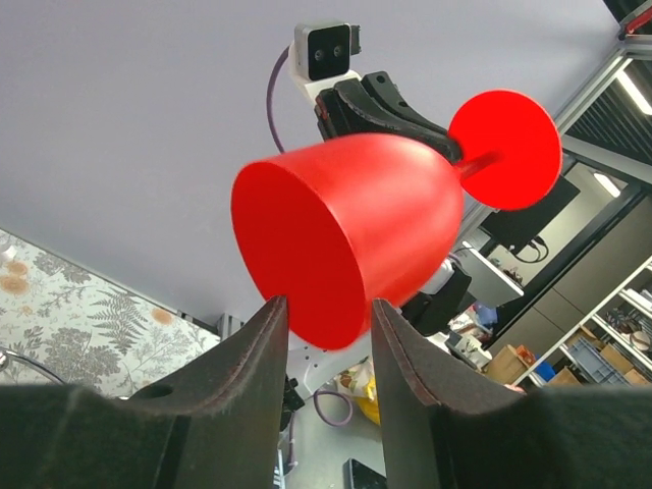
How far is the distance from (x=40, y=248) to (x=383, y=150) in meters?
0.782

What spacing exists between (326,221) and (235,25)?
2.277 feet

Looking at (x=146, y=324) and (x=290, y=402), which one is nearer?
(x=290, y=402)

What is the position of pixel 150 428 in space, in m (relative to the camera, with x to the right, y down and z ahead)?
(-0.018, 0.019, 0.045)

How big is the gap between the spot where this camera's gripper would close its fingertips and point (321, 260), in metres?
0.018

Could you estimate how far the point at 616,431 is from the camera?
1.22 inches

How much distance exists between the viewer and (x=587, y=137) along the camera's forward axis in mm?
5290

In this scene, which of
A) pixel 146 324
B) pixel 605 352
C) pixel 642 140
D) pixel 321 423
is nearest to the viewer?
pixel 146 324

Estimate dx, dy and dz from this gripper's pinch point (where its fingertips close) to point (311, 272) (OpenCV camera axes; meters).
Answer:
(-0.007, -0.010, 0.016)

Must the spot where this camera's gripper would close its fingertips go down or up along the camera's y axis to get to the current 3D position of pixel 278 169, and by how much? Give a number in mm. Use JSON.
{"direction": "up", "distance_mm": 47}

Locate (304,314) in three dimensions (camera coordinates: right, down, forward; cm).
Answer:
(-0.9, 2.8, 17.9)

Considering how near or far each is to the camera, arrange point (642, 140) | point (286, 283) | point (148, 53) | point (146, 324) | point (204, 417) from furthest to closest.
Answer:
point (642, 140) → point (146, 324) → point (148, 53) → point (286, 283) → point (204, 417)

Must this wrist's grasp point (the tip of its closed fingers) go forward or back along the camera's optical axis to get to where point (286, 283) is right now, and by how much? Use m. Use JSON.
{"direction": "forward", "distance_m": 0.032}

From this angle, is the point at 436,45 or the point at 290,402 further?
the point at 436,45

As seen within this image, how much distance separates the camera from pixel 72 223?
82.1 cm

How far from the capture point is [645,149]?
4.493 meters

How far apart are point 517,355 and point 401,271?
4729mm

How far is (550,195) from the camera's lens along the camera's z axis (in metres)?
1.050

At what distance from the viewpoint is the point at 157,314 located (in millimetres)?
818

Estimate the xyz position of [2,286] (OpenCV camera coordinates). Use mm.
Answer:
(-470, 61, 642)

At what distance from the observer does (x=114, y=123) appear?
762mm

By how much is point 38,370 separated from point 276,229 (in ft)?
1.822

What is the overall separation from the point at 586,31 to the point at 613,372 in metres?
3.846

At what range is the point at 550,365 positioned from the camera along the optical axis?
4183mm

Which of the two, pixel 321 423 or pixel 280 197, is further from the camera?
pixel 321 423

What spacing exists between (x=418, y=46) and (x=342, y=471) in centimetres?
78.4

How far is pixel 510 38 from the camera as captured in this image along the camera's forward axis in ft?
2.642
